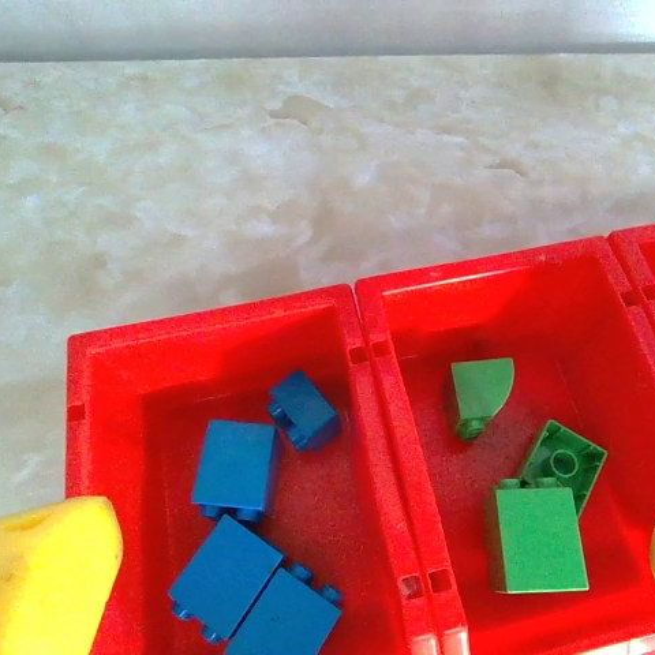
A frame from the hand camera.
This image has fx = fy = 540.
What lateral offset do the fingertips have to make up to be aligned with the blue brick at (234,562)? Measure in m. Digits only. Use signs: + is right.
-0.064

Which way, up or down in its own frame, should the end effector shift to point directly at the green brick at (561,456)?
down

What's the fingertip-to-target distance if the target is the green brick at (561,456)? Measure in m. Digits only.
0.192

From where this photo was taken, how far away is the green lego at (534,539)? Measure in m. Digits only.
0.210

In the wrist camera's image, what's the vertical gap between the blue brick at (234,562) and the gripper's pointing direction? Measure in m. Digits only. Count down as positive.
+0.115

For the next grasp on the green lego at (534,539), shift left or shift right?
right

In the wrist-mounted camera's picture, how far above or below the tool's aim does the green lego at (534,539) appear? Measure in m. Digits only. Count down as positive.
+0.094

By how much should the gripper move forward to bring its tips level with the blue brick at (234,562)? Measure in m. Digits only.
0.091

